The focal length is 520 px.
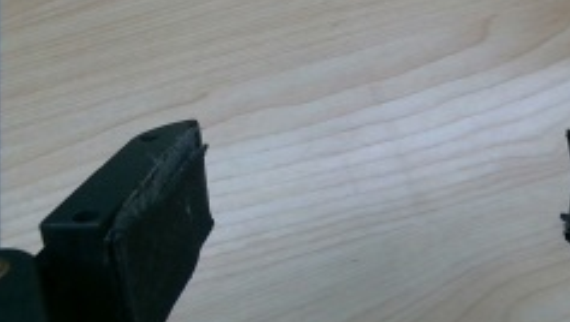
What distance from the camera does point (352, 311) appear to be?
0.179m

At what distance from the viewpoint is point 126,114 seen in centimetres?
23.5

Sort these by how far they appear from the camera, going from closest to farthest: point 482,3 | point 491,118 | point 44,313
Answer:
1. point 44,313
2. point 491,118
3. point 482,3

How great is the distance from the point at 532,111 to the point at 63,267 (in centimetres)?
18.9

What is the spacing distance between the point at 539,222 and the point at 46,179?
0.195m

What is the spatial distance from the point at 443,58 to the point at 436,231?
3.24 inches

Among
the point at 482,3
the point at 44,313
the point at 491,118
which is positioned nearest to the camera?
the point at 44,313

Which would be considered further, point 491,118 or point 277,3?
point 277,3

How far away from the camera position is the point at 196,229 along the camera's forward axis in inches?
4.23

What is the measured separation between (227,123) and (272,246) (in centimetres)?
5.9

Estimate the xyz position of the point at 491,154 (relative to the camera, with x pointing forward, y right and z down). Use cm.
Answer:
(20.0, 8.3, -0.2)

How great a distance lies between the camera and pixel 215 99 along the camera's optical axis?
0.232 meters

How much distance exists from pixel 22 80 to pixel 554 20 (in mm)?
244

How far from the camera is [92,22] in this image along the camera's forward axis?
0.264m

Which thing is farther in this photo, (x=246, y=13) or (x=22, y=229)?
(x=246, y=13)

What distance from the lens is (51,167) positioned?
22.7 cm

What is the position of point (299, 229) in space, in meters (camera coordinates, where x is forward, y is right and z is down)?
(0.197, 0.006, 0.026)

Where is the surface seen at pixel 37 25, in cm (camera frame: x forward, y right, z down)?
(26.9, -11.7, -6.5)

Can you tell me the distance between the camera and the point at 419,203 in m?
0.194

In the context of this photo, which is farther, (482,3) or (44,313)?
(482,3)

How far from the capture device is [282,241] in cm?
19.6

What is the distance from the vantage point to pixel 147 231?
8.5 centimetres
